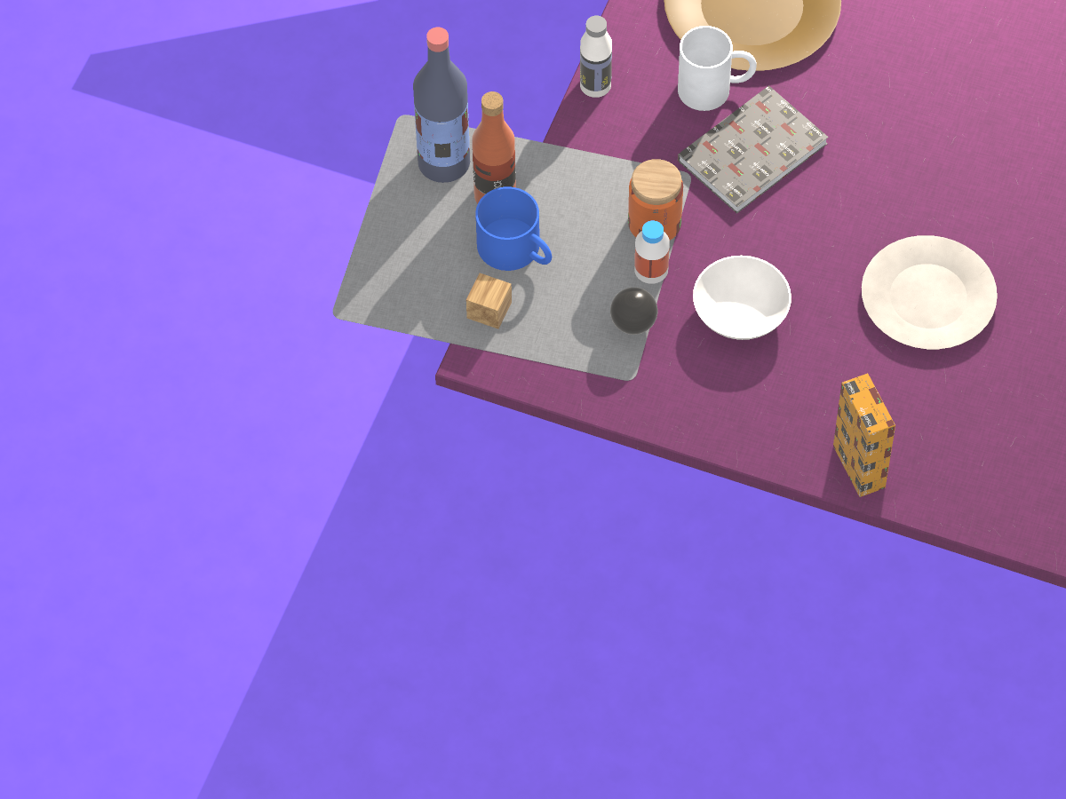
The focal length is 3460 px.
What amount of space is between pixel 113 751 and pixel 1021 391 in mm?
1617

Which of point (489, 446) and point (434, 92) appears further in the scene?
point (489, 446)

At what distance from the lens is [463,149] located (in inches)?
194.95

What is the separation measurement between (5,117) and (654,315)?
5.768 ft

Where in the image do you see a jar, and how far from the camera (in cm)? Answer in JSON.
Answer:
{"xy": [656, 197], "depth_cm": 484.5}

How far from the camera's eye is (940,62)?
16.741 feet

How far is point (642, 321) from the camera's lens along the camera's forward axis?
4.817 metres

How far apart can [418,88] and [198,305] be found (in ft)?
3.944

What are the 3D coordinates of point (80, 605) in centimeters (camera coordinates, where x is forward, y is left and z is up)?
(564.0, 73.7, -33.5)

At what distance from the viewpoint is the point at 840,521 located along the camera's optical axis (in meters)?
5.709

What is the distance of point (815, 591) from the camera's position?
564.3 centimetres

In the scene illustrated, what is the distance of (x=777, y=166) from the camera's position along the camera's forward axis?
4988 millimetres

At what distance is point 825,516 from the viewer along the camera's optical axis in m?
5.714

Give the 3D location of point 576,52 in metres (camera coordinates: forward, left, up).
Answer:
(6.205, -0.077, 0.621)

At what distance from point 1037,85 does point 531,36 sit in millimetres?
1377

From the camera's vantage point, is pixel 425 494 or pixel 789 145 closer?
pixel 789 145

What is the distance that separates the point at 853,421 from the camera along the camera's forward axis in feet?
15.196

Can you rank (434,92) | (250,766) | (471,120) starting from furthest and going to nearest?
(471,120) → (250,766) → (434,92)
